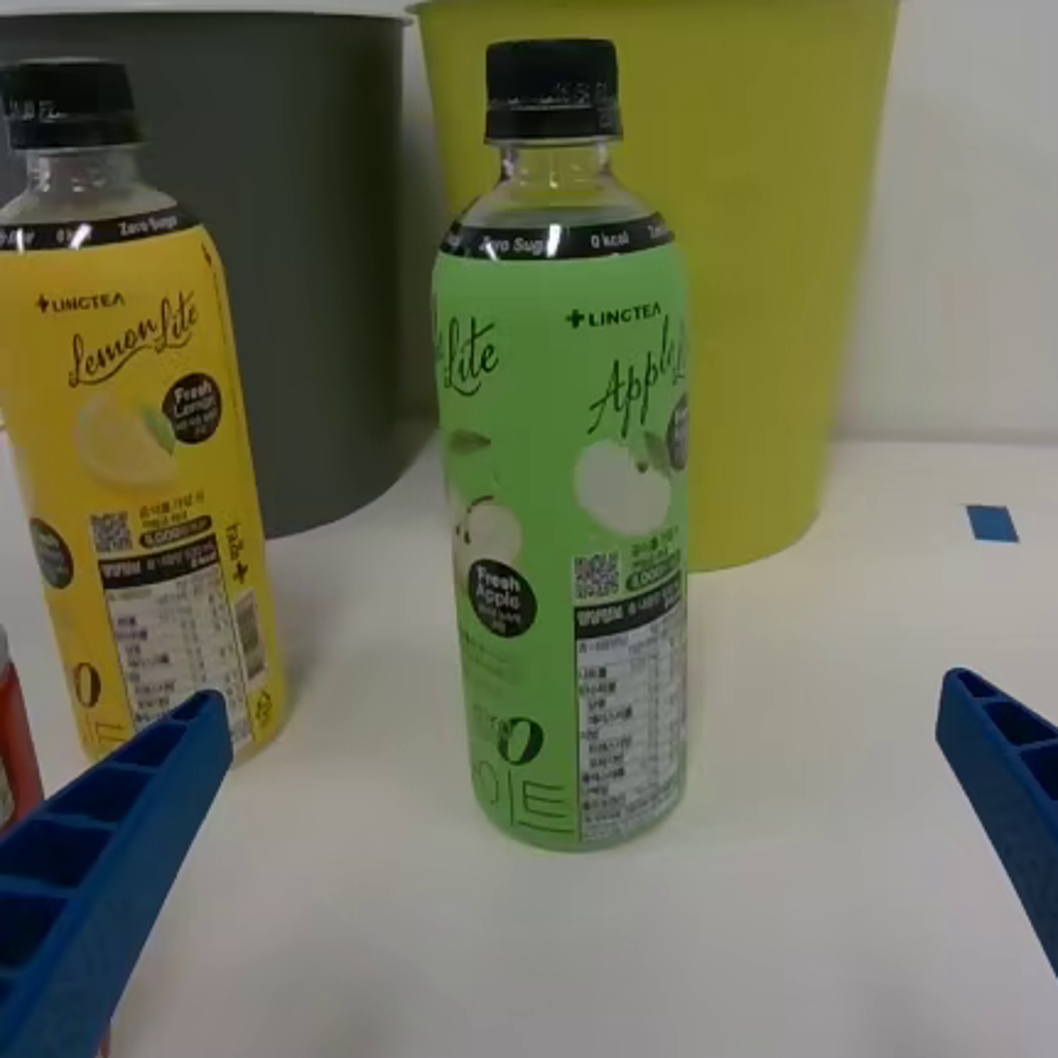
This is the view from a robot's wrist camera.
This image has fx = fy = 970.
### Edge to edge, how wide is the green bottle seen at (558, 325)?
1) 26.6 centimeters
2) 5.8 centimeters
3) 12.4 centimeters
2

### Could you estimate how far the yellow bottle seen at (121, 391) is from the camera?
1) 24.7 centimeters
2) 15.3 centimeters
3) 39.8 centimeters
1

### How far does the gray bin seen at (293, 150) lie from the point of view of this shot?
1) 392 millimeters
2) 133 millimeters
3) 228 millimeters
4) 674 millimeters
1

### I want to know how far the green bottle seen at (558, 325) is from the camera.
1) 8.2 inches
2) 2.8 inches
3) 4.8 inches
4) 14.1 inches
1

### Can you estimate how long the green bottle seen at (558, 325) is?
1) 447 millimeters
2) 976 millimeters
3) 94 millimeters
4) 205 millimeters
4

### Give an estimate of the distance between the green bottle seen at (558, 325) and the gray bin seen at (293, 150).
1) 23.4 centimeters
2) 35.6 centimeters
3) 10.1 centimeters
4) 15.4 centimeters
1

